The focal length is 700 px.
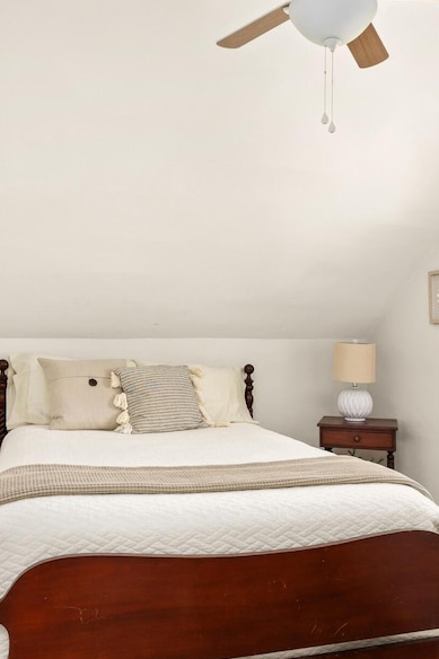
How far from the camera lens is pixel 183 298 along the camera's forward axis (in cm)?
422

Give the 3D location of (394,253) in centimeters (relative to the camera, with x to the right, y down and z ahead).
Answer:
(102, -44, 416)

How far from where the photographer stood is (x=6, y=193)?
3360mm

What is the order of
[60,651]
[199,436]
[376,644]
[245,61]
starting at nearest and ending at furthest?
1. [60,651]
2. [376,644]
3. [245,61]
4. [199,436]

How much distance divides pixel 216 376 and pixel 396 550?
2.30 meters

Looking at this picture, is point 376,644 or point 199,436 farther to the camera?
point 199,436

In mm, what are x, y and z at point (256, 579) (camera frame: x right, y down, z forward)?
(101, 682, 1852)

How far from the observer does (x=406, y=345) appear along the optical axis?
14.2 ft

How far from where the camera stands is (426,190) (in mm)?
3716

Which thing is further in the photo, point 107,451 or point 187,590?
point 107,451

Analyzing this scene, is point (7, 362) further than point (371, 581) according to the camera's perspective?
Yes

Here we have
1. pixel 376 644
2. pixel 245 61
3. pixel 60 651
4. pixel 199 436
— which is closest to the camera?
pixel 60 651

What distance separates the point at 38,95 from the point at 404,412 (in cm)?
275

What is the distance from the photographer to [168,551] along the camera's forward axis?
1.83 m

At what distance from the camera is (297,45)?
283 cm

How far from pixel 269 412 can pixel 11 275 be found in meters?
1.85

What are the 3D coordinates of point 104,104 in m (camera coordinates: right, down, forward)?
(-0.47, -0.91, 3.00)

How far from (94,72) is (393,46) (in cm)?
117

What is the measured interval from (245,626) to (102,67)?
213cm

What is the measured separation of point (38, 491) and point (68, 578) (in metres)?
0.33

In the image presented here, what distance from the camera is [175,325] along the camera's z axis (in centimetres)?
439

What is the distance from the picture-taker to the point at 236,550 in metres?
1.88

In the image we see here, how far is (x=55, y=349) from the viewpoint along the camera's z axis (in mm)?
4239
